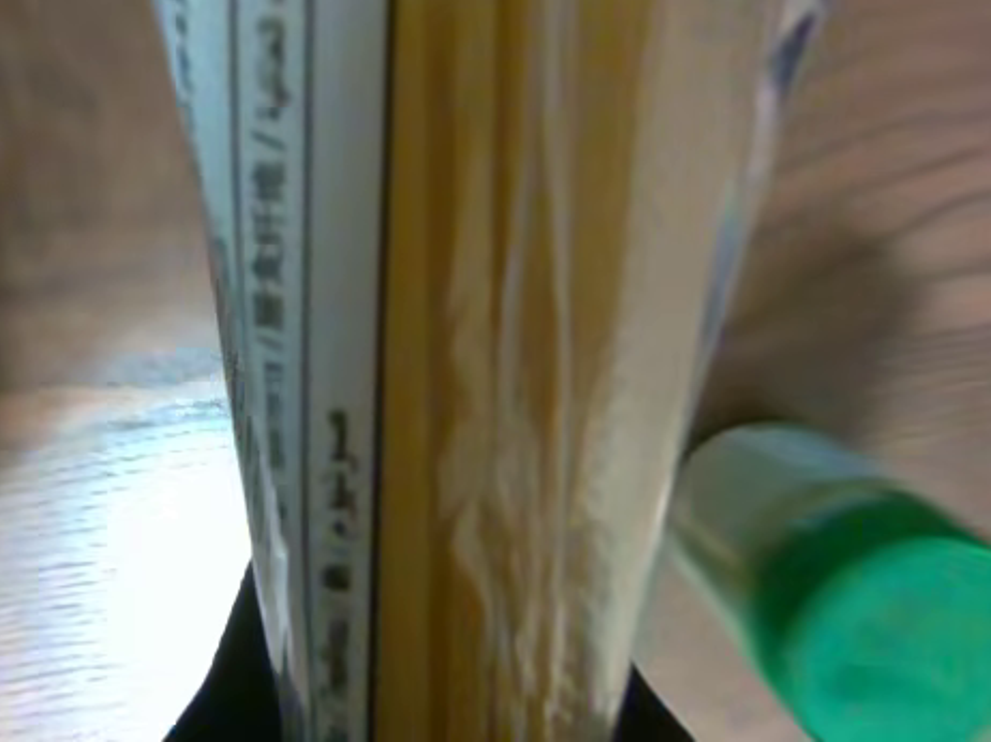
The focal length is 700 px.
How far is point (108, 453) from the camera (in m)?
0.229
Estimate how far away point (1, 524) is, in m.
0.233
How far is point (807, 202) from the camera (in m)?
0.222
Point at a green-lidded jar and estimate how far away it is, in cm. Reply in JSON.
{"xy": [886, 614], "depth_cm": 16.3}
